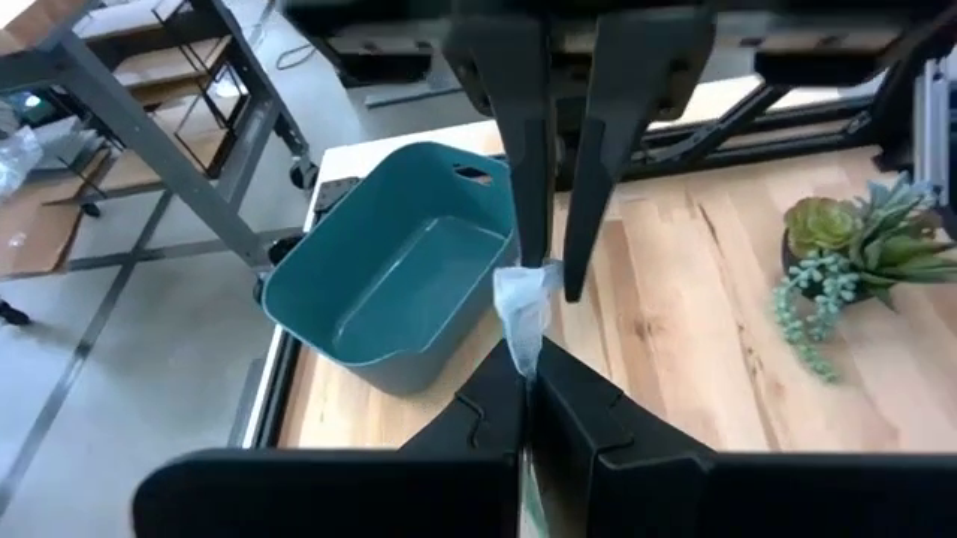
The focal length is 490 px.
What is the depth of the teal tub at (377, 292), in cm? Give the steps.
Real span ≈ 29.7 cm
Edge pixels: (329, 357), (480, 157)
Span in the image = √((480 - 329)² + (357 - 157)²) = 251 px
Distance from the camera = focal length · real span / span in the image = 490 · 29.7 / 251 = 58.0 cm
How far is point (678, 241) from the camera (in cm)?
57.9
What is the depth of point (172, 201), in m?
2.367
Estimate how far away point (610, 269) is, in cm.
57.6
